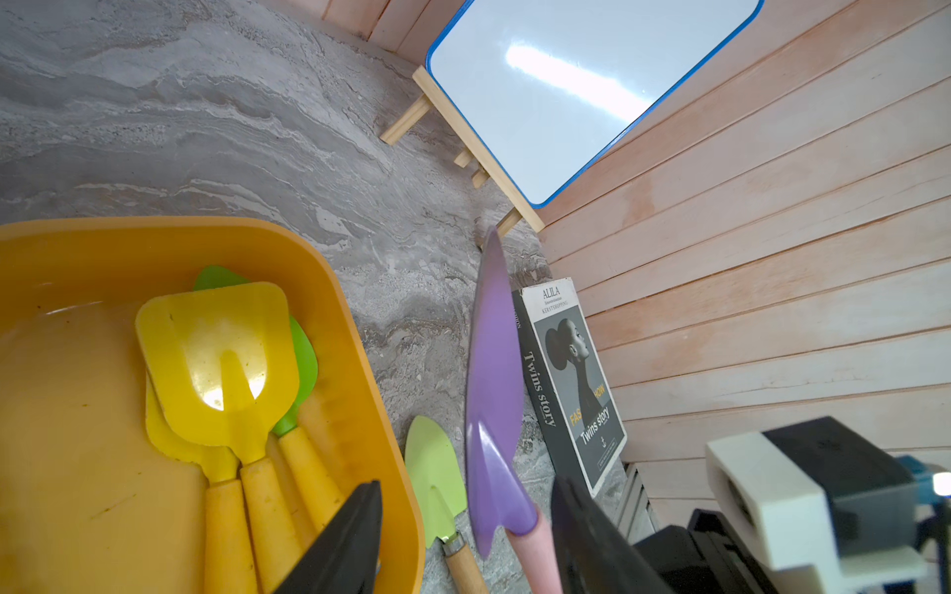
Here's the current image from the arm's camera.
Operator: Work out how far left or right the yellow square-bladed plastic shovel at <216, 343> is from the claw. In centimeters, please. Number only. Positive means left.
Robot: 14.5
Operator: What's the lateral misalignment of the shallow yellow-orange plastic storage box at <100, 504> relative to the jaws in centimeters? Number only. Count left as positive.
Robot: 18.1
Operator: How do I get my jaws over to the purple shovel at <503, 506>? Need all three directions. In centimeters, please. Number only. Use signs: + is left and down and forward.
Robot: [-1.3, 2.7, 1.4]
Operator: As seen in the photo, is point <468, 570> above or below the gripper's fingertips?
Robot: below
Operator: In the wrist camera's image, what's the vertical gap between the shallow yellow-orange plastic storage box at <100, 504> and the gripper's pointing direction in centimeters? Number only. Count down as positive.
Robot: 6.9
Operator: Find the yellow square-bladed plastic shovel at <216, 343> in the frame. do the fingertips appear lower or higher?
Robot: lower
